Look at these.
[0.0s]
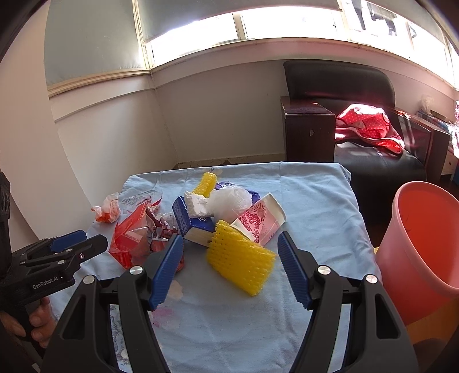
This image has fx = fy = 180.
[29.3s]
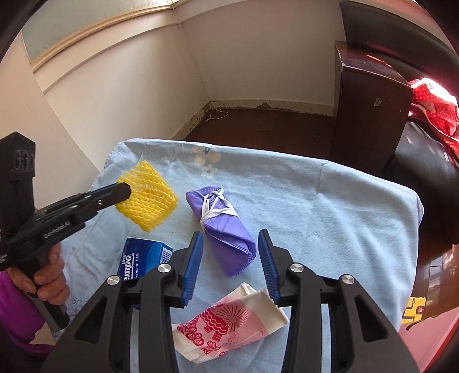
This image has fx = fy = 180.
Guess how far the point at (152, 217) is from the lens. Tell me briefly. Close to 0.153 meters.
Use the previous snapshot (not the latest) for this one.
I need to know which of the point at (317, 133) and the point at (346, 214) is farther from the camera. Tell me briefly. That would be the point at (317, 133).
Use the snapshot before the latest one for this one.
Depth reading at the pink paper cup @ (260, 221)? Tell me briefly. The pink paper cup @ (260, 221) sits about 0.221 meters away.
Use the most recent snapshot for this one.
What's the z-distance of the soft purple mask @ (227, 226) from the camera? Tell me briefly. Close to 0.149 meters.
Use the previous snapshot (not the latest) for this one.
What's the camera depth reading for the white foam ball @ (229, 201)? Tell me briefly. Around 0.222 meters.
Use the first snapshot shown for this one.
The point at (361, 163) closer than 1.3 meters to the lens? Yep.
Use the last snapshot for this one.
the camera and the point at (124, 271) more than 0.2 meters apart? Nope.
